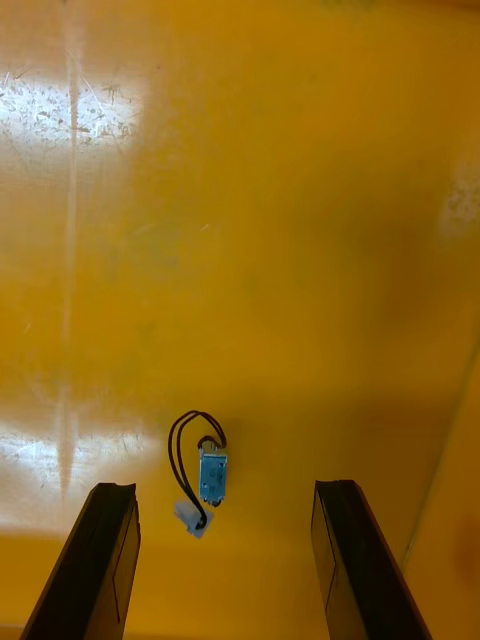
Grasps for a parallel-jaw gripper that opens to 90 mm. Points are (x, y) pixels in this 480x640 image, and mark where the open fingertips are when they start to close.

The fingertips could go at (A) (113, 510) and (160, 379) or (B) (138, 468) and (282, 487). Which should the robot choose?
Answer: B

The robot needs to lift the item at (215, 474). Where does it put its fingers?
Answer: [[173, 471], [253, 472]]

